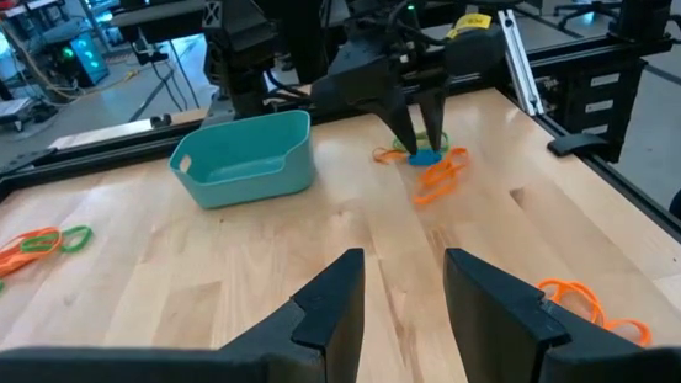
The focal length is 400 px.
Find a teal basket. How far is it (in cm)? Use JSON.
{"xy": [241, 160], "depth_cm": 50.4}
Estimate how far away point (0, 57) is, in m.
3.50
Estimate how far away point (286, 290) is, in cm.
33.4
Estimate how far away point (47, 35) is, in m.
3.62
